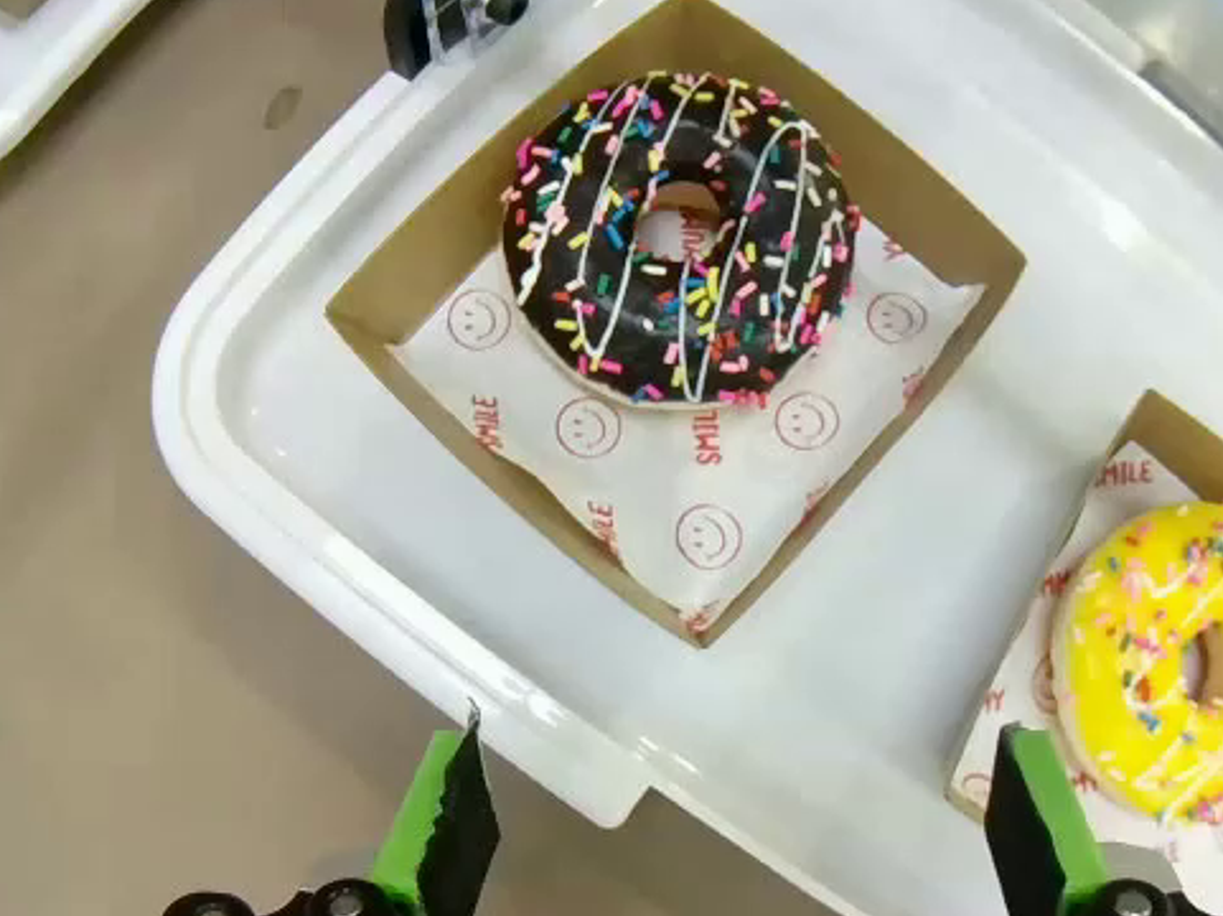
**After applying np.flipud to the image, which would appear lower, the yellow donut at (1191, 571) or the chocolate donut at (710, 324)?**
the chocolate donut

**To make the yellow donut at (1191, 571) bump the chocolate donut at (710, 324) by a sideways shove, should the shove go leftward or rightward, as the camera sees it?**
leftward

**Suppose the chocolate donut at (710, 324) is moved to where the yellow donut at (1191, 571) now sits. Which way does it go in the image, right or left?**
right

